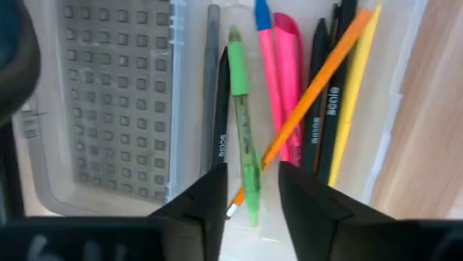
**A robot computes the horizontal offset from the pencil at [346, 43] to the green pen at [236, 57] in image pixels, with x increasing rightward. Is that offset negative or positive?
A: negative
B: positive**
A

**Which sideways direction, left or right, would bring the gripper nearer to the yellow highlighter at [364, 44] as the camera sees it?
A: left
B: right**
B

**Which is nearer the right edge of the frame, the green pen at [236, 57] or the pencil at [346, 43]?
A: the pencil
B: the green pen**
A

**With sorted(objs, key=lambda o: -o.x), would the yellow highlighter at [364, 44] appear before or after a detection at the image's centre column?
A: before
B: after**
A

